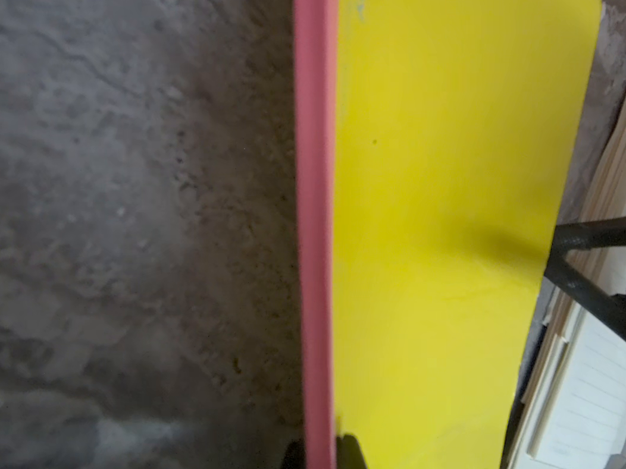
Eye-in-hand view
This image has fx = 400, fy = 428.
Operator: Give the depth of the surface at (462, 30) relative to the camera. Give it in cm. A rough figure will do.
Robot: 11 cm
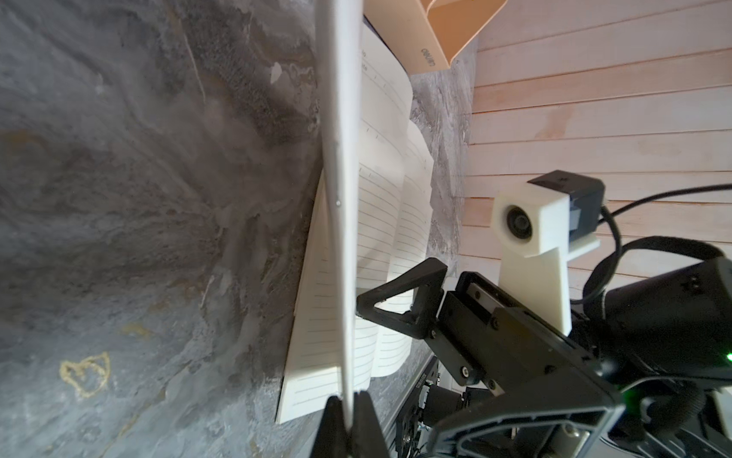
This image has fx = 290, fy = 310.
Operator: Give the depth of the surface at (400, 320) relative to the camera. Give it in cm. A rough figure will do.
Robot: 23 cm
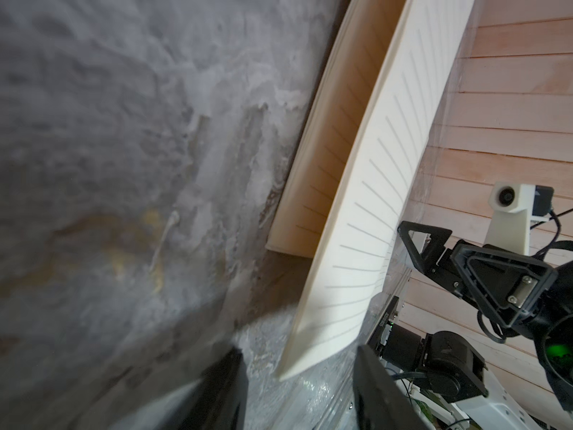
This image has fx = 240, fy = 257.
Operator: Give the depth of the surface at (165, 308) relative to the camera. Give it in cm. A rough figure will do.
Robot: 6 cm
